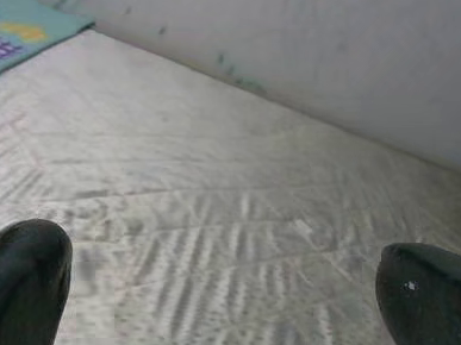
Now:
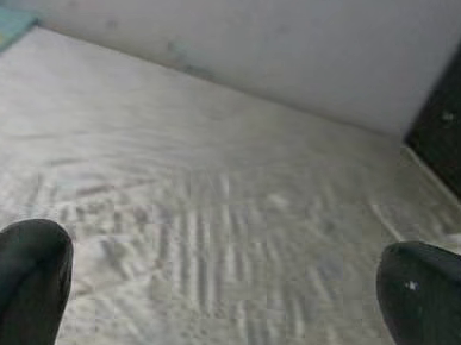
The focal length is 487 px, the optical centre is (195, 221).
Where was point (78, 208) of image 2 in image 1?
[67, 210]
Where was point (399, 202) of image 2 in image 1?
[450, 245]
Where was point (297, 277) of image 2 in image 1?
[300, 315]
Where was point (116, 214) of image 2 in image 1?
[108, 221]
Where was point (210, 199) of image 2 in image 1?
[221, 217]
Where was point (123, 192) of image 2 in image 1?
[124, 198]
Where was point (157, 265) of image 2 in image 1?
[136, 282]
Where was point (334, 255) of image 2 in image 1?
[353, 295]
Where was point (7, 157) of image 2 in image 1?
[11, 151]
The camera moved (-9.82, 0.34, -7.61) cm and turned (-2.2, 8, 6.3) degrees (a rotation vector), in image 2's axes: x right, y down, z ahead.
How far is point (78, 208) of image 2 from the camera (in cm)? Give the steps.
Match in image 1: (67, 210)
Lens distortion: small
With the camera's turn undone = (67, 210) rotated by (2.2, -8, -6.3) degrees = (-11, 209)
Parallax in x = -11 − 78 = -89 px
Pixels from centre = -11 − 195 = -206 px
Depth = (focal length × move right − pixels from centre × move ahead) ÷ parallax = (487 × (-9.82) − (-206) × (-7.61)) ÷ (-89) = (-4782.34 − 1567.66) ÷ (-89) = -6350 ÷ (-89) = 71.3 cm
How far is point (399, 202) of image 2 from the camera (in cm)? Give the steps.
Match in image 1: (450, 245)
Lens distortion: small
With the camera's turn undone = (450, 245) rotated by (2.2, -8, -6.3) degrees = (369, 203)
Parallax in x = 369 − 399 = -30 px
Pixels from centre = 369 − 195 = 174 px
Depth = (focal length × move right − pixels from centre × move ahead) ÷ parallax = (487 × (-9.82) − 174 × (-7.61)) ÷ (-30) = (-4782.34 − (-1324.14)) ÷ (-30) = -3458.2 ÷ (-30) = 115.3 cm
